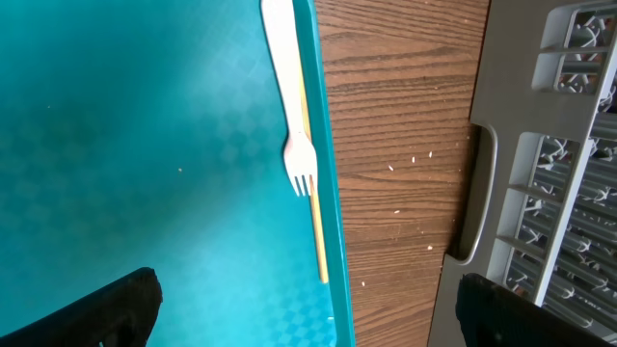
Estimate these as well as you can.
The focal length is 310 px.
the white fork at (281, 17) forward offset from fingertips along the approach axis ... 17.1 cm
in-plane offset from the tool axis to the white fork at (281, 17) ... left: 1.9 cm, then up: 7.4 cm
